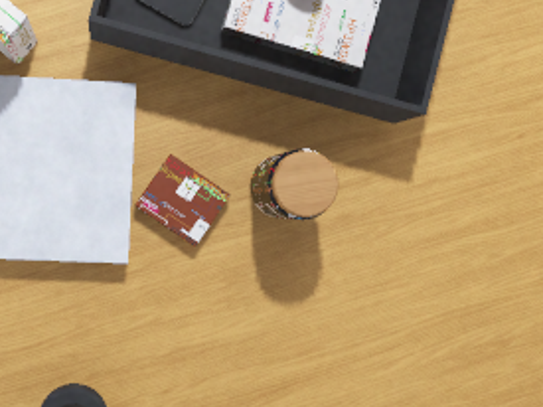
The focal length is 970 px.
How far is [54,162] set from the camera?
108.7 centimetres

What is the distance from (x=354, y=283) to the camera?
1183 millimetres

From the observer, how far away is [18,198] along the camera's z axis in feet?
3.543

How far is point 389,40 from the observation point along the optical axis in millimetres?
1188

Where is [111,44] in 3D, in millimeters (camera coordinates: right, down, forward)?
(-188, -187, 1128)

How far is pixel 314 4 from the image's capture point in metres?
1.134

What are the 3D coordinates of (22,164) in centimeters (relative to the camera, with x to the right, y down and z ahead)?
(-28.1, -4.3, 108.1)

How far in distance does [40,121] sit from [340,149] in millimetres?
359

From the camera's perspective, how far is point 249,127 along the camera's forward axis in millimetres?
1162

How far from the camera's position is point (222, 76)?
3.793 feet

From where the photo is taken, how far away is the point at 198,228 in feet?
3.693

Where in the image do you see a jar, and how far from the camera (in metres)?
[295, 184], 1.015 metres

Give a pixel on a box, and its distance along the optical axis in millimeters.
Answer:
(40, 168), 1084 millimeters
